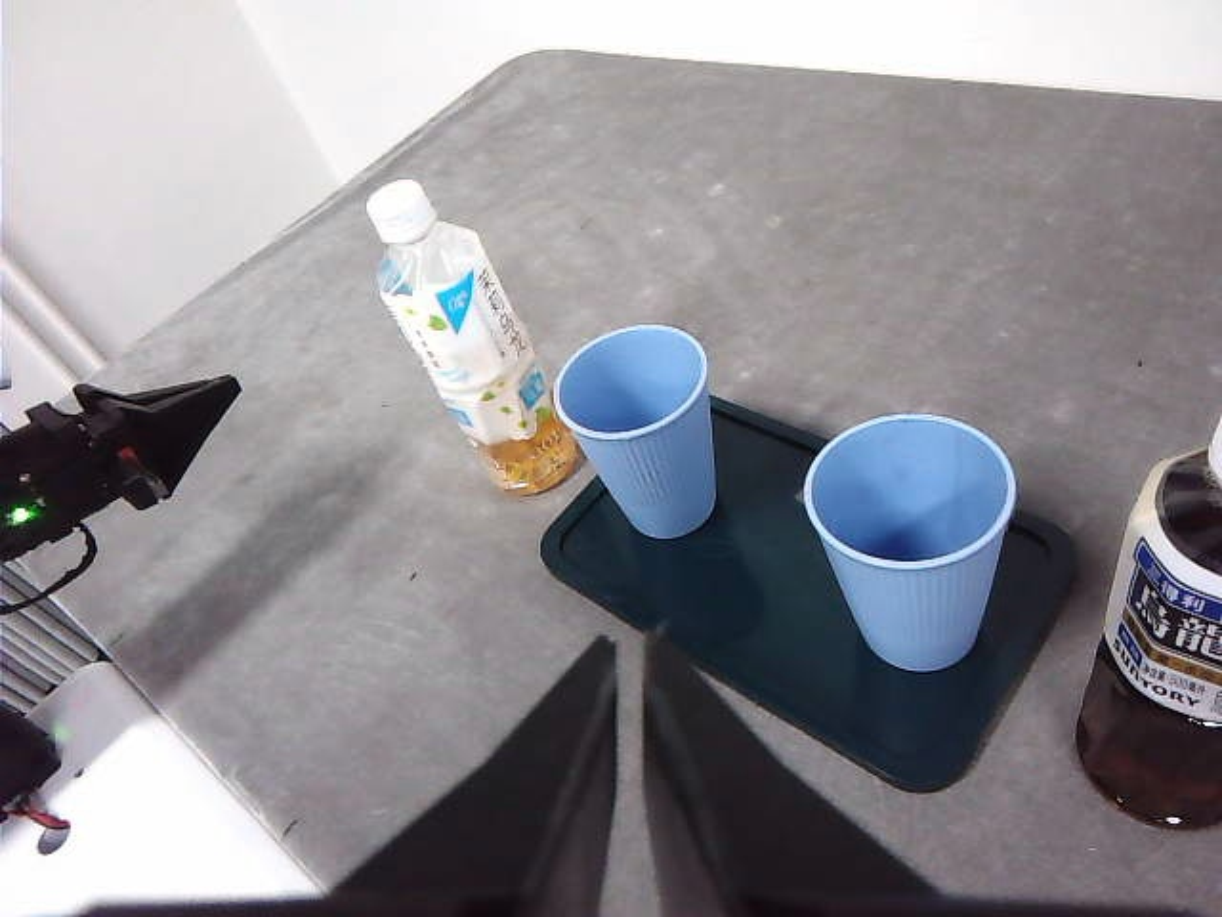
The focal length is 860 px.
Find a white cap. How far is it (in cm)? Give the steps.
Location: (401, 211)
Edge pixels: (387, 184), (415, 240)
Size in the image = √((415 − 387)² + (240 − 184)²) = 63 px
Physical size ≈ 3.1 cm
Distance from the camera = focal length × physical size / size in the image = 860 × 3.1 / 63 = 42.3 cm
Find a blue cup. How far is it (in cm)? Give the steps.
Location: (634, 386)
Edge pixels: (627, 328), (641, 532)
Size in the image = √((641 − 627)² + (532 − 328)²) = 204 px
Physical size ≈ 11.8 cm
Distance from the camera = focal length × physical size / size in the image = 860 × 11.8 / 204 = 49.7 cm
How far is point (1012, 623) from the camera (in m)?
0.415
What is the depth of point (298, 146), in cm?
138.6
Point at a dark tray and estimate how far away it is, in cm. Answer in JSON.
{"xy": [745, 593], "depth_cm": 46.4}
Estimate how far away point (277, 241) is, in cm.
87.0
